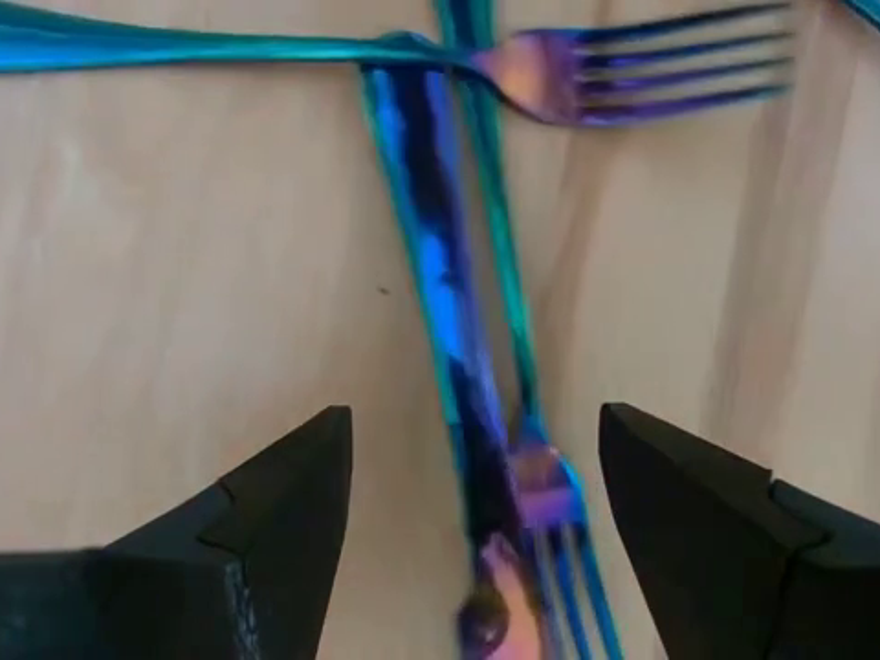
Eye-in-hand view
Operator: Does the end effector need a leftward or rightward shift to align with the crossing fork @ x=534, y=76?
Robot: right
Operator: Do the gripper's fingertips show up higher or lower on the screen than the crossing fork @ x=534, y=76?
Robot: lower
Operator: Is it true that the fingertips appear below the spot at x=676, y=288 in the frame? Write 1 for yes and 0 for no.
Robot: 1
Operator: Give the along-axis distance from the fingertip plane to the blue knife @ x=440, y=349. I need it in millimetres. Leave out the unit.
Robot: 33
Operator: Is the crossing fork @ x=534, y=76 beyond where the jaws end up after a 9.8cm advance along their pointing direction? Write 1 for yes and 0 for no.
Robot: 0
